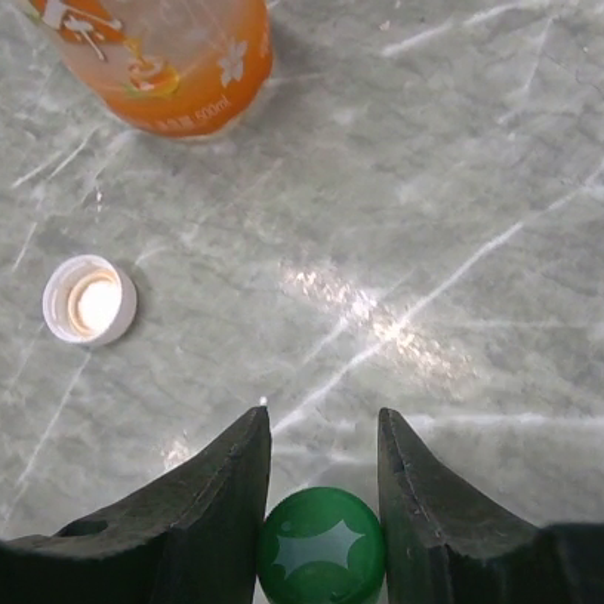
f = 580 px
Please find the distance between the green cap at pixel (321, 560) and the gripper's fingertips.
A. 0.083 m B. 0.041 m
B.
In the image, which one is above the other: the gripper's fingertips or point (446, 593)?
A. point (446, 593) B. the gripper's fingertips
B.
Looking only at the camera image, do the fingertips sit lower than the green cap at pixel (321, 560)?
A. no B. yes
A.
